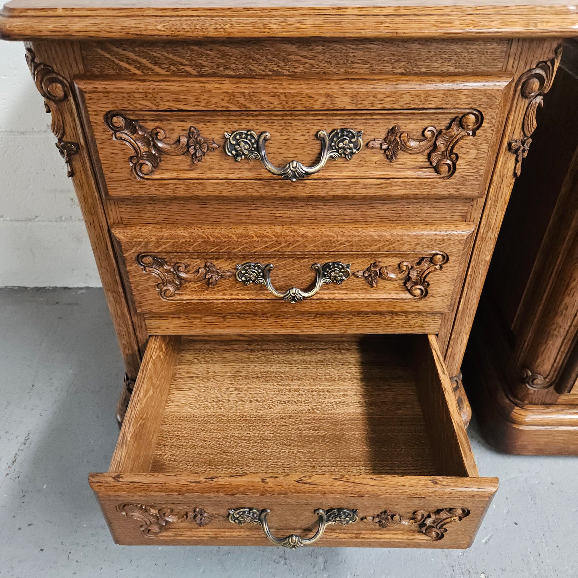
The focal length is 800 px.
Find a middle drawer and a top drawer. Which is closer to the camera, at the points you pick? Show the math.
Middle drawer: at (293, 277), depth: about 90.6 cm
Top drawer: at (294, 123), depth: about 79.0 cm
Comparison: 79.0 < 90.6
Answer: top drawer
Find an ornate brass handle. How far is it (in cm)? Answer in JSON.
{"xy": [293, 167], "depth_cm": 80.7}
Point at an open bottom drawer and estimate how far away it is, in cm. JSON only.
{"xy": [292, 447], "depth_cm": 96.3}
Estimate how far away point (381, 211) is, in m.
0.859
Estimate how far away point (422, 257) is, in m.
0.887
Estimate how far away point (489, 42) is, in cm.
76.2
